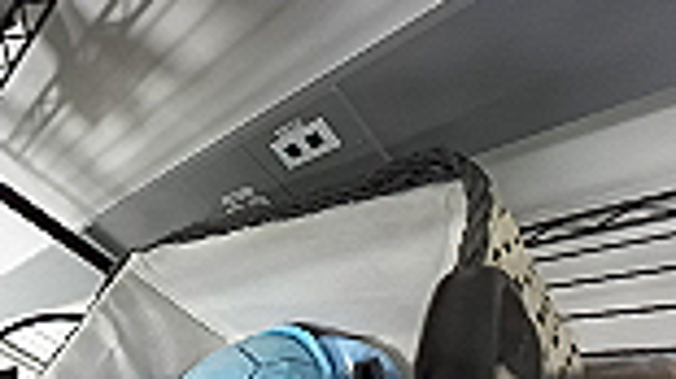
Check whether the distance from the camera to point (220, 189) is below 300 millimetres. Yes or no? no
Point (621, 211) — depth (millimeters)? 331 millimetres
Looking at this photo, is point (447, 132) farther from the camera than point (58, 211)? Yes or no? no
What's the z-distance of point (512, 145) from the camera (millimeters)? 361 millimetres
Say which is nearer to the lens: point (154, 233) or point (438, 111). point (438, 111)
